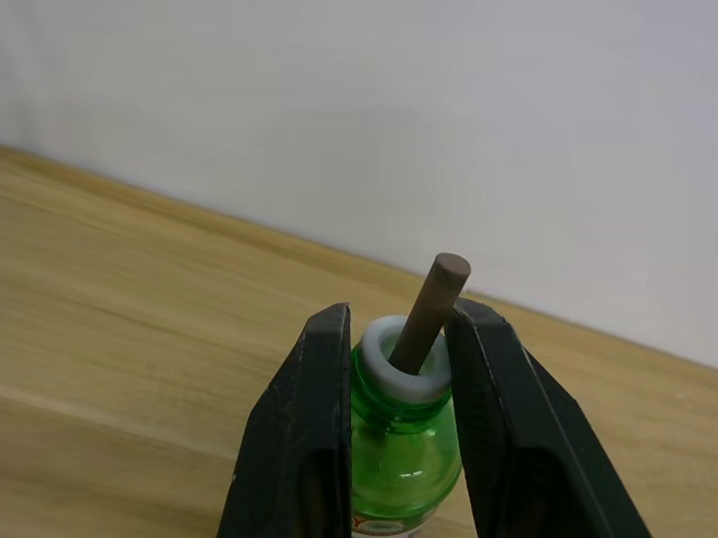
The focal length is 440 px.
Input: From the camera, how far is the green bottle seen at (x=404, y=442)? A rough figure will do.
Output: 0.10 m
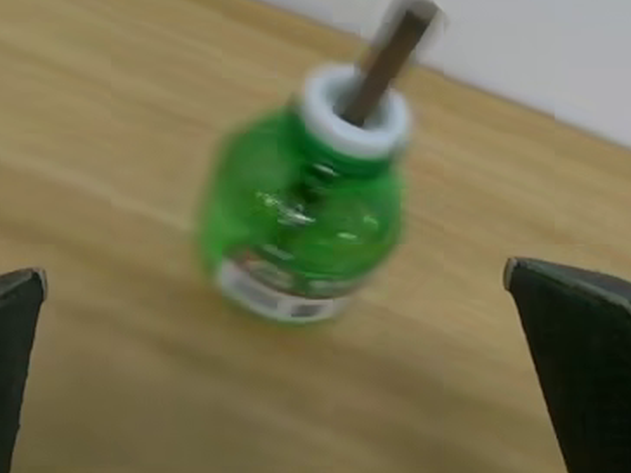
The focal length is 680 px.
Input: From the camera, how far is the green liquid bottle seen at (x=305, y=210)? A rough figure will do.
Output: 0.13 m
